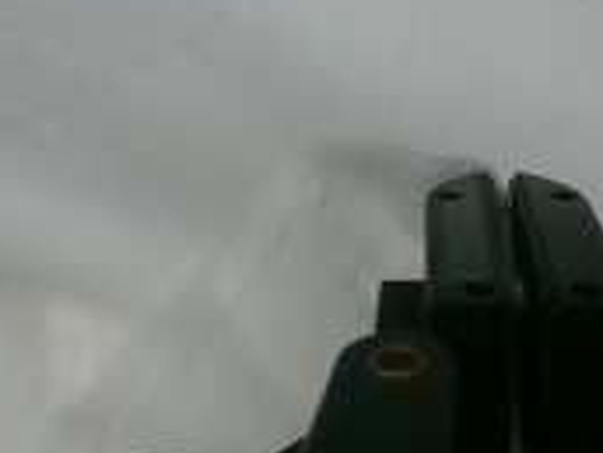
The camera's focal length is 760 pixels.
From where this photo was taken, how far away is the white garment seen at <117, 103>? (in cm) 19.9 centimeters
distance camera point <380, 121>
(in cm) 18.6 centimeters
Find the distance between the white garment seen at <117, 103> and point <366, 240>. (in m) 0.074 meters
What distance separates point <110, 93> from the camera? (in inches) 7.9 inches
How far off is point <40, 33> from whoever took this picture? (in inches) 8.5 inches
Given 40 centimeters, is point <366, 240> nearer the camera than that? yep
